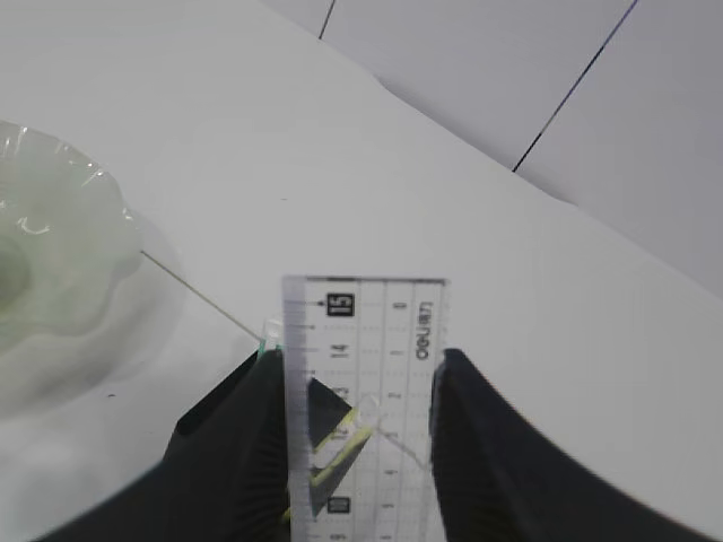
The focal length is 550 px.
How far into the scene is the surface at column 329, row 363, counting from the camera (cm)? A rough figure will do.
10

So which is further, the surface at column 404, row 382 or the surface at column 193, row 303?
surface at column 193, row 303

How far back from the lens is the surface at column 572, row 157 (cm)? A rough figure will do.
88

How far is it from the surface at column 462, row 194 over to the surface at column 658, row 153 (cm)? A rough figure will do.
30

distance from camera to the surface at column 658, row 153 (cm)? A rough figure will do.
82

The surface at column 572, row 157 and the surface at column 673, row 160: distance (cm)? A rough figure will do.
14

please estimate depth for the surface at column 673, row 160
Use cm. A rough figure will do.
81

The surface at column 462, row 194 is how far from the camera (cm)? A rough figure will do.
77

